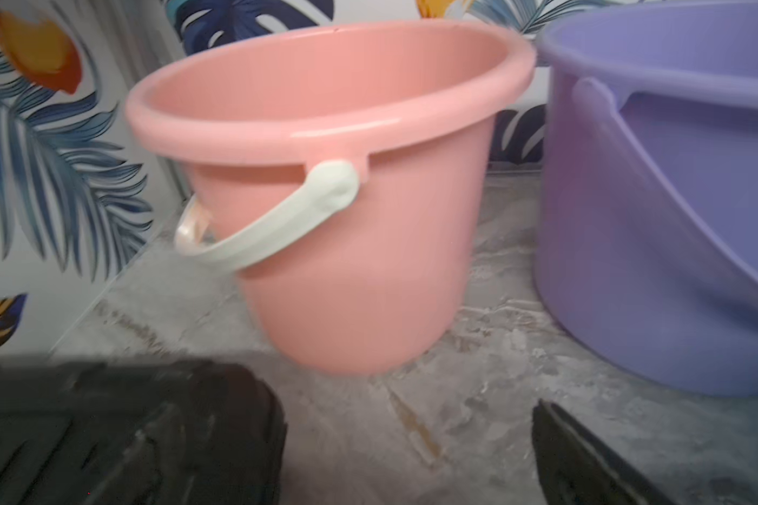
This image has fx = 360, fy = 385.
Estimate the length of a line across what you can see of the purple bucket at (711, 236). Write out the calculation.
Physical size ≈ 22.9 cm
Edge pixels: (710, 0), (710, 393)
Size in the image = 393 - 0 = 393 px
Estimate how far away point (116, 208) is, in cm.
39.9
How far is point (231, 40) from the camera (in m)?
0.436
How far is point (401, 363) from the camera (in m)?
0.223
